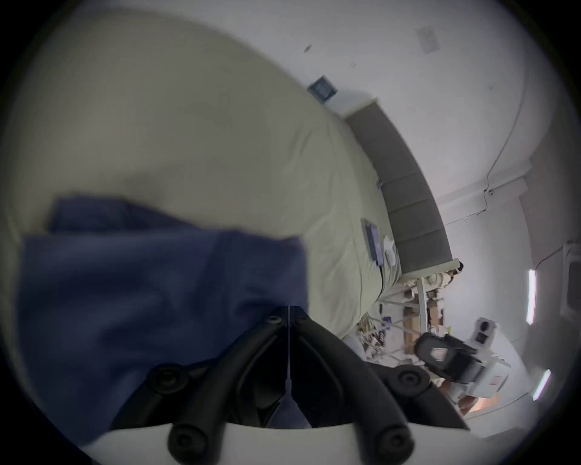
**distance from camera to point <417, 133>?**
1.102 metres.

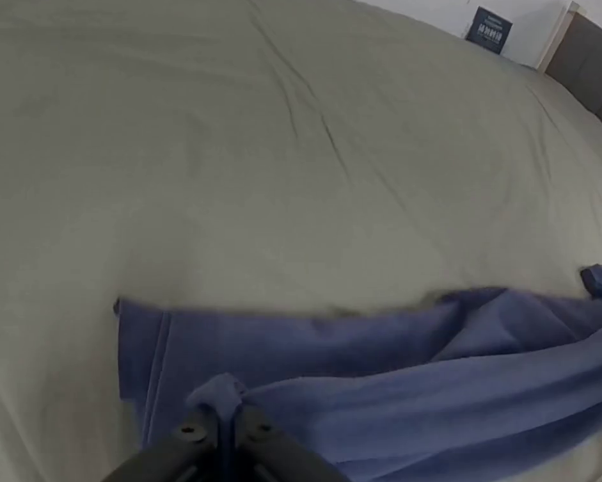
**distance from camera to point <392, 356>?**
0.219 metres.

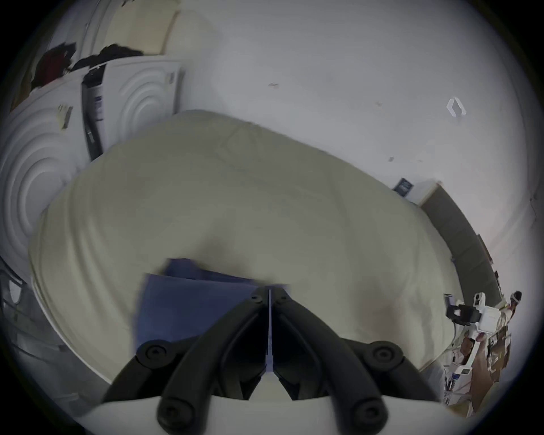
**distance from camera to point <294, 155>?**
0.691 metres.

